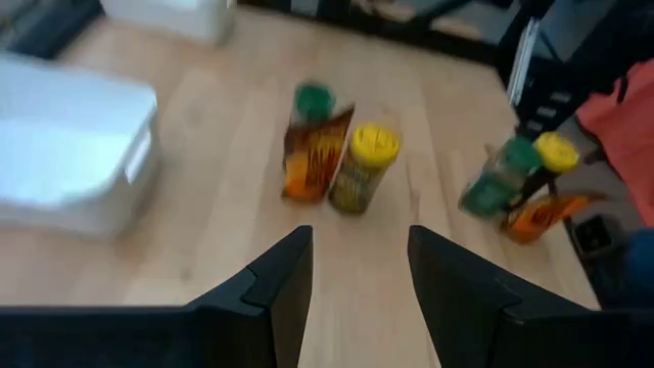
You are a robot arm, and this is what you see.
From the camera's point of view, is the spot at (167, 330) more than 2 cm away?
1) Yes
2) No
1
Looking at this photo, what's the depth of the spot at (314, 151)?
1) 32.5 cm
2) 22.7 cm
1
How much is the distance from the spot at (164, 177) to the spot at (314, 151)?
1) 37.5 cm
2) 17.4 cm
3) 80.6 cm
4) 173.1 cm
2
Q: distance between the spot at (168, 110) and the spot at (548, 168)?
1) 73.0 cm
2) 30.2 cm
3) 46.9 cm
3
Distance from the spot at (167, 330) to the spot at (425, 27)?
1) 51.0 cm
2) 78.7 cm
2
Depth estimate for the spot at (164, 177), please.
1) 19.5 cm
2) 5.6 cm
3) 10.4 cm
4) 36.5 cm
4
Compared with the spot at (425, 27), is the spot at (405, 207) farther from the camera?
1) Yes
2) No
2
